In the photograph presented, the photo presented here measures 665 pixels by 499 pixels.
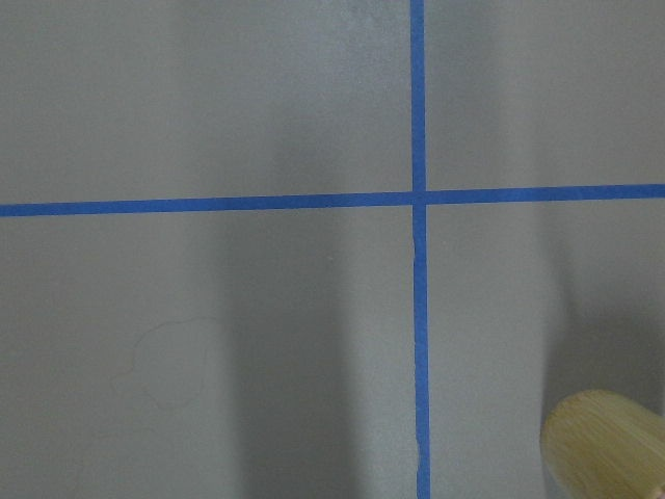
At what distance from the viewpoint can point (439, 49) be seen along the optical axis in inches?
13.93

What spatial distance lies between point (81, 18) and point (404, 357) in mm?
370

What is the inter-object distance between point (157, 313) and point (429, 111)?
0.858ft

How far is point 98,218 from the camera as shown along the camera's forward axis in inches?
15.17

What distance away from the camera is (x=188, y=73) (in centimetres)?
37.5

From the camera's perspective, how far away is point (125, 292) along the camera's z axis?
384 millimetres

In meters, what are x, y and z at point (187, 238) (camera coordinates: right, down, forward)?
(-0.115, -0.007, 0.377)

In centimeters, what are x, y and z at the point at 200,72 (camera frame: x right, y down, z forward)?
(-10.4, -13.7, 37.4)

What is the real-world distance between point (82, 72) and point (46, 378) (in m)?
0.251

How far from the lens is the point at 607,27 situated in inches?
13.41

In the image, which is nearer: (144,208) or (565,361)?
(565,361)

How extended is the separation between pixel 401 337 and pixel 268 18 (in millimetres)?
263

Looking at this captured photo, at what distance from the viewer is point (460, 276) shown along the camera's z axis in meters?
0.355

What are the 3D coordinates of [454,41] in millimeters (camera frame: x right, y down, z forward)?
(89, -152, 352)

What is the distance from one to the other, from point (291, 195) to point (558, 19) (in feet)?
0.760

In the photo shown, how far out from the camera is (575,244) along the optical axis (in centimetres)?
34.6

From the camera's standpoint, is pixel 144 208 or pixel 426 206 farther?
pixel 144 208

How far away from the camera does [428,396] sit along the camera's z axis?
359 millimetres

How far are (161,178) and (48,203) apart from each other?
9.9 cm

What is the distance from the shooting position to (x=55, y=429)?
0.393 meters
